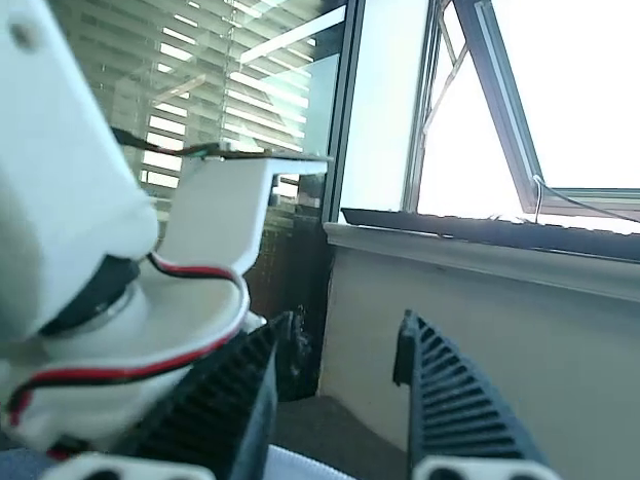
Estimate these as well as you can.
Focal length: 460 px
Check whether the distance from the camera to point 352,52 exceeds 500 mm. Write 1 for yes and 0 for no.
1
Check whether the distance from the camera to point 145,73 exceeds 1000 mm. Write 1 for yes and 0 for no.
0
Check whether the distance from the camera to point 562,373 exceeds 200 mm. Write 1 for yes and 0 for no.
1
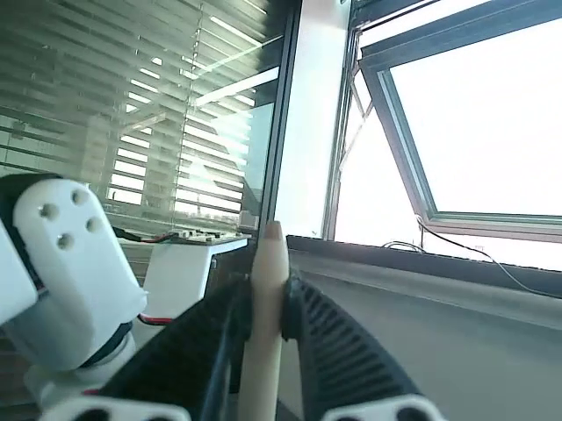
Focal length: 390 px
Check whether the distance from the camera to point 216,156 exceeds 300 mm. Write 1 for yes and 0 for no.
1
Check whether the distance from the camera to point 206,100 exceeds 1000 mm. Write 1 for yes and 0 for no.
0
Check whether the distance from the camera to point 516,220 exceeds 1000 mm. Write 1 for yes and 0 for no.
0
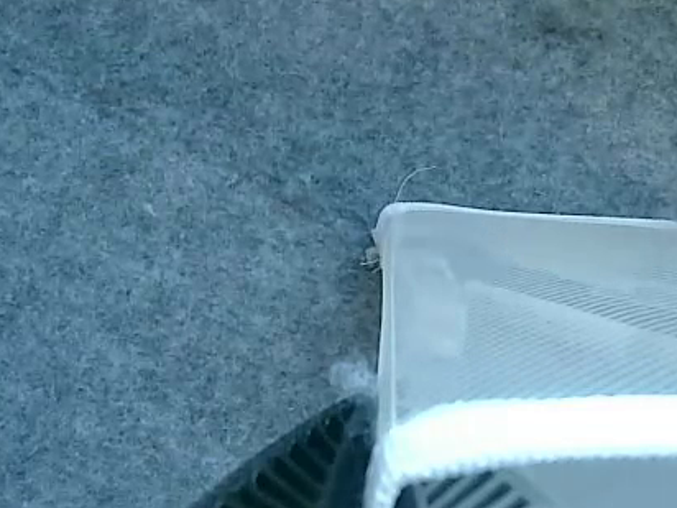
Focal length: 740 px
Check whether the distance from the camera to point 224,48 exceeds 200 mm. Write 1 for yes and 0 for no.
1
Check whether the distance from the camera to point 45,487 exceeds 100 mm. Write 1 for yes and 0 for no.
1
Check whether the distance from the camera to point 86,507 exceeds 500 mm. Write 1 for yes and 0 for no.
0
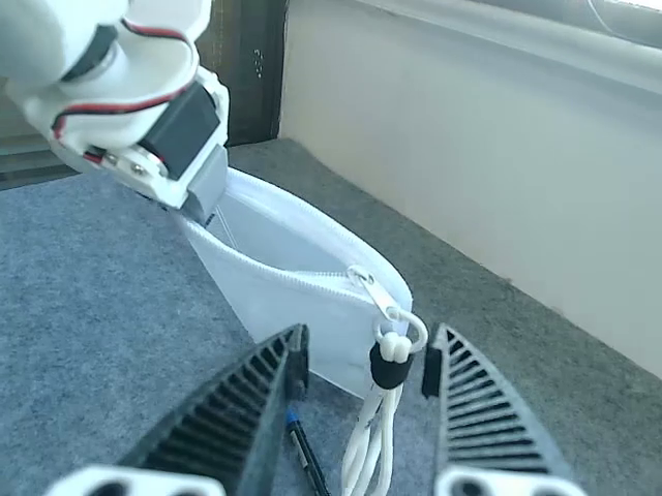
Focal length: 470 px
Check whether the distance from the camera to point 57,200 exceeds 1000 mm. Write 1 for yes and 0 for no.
0
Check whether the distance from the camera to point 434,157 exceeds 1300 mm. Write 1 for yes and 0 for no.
0
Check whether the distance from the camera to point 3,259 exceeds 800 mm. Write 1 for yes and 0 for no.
0
